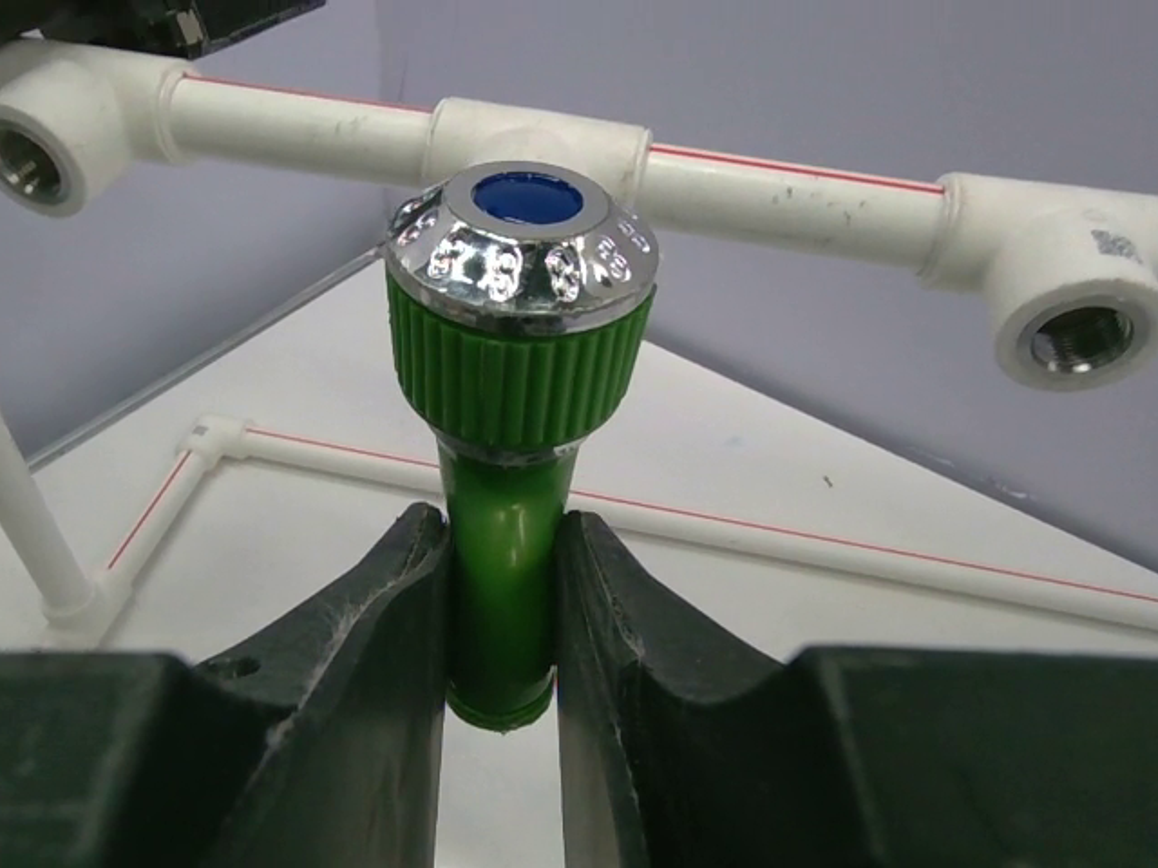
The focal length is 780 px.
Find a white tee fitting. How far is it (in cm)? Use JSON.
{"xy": [62, 125], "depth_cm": 22.7}
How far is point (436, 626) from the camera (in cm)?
11.9
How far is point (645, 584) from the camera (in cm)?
10.4
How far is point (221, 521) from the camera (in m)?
0.608
